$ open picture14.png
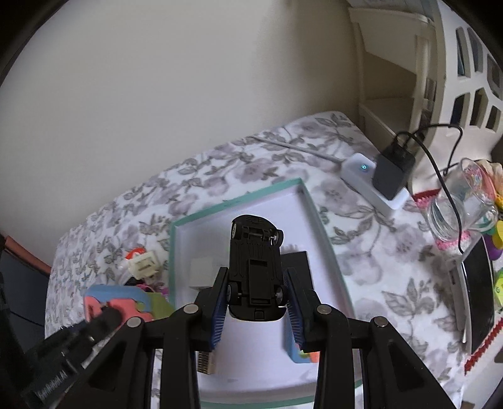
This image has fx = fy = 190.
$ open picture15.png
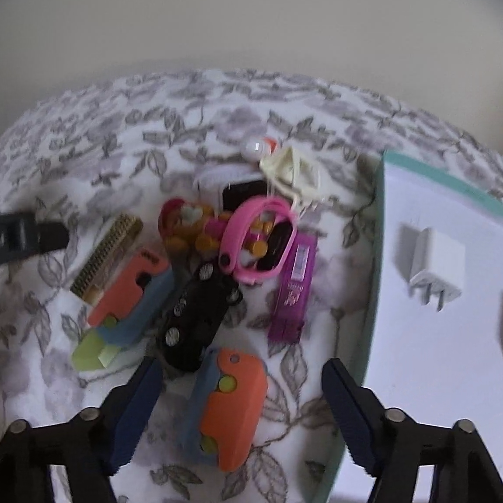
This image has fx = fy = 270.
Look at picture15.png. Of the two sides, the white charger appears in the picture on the right.
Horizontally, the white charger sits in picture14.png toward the right.
